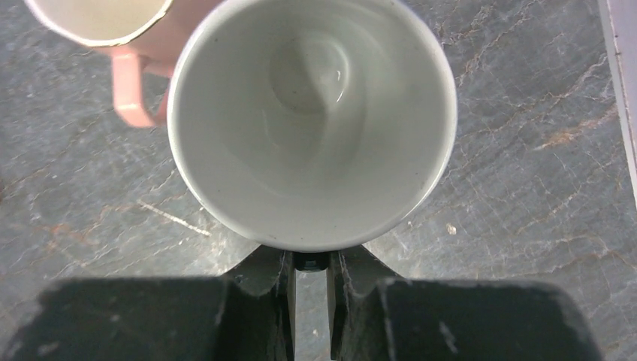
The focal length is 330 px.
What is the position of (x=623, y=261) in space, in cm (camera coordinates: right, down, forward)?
(25.2, 6.5, 26.5)

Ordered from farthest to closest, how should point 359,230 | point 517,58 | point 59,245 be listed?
point 59,245, point 517,58, point 359,230

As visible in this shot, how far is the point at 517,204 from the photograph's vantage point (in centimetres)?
26.4

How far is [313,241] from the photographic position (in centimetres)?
9.0

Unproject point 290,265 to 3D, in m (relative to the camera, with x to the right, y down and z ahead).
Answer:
(-0.007, 0.022, 0.085)

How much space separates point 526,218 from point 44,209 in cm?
40.8

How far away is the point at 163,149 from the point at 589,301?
37.7cm

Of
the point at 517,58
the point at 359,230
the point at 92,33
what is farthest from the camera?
the point at 517,58

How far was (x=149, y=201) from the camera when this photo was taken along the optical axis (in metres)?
0.274

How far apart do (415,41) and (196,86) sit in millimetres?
56

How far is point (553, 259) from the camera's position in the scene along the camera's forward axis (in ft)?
0.875

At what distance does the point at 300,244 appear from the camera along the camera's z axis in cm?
9.0

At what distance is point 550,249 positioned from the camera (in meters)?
0.266

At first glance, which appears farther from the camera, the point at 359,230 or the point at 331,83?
the point at 331,83

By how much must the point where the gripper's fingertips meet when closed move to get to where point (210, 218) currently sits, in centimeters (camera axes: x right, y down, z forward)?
(-8.8, 1.4, 12.4)

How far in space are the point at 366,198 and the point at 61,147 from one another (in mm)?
292

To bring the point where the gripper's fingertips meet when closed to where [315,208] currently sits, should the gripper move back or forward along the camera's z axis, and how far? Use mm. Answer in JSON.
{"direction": "back", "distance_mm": 47}

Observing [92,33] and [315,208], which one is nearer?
[315,208]

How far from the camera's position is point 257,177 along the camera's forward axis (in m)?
0.106

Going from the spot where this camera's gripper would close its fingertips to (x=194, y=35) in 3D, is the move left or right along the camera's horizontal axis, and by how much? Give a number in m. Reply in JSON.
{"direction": "left", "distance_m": 0.026}

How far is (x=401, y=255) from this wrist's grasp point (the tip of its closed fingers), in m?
0.147

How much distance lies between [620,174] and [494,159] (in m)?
0.102

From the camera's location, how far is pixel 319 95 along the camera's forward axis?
129 mm

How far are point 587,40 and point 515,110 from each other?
0.076 m

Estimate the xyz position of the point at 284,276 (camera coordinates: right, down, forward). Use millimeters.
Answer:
(-8, 22, 77)

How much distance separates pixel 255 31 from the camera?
9.1cm

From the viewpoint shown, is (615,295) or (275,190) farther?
(615,295)
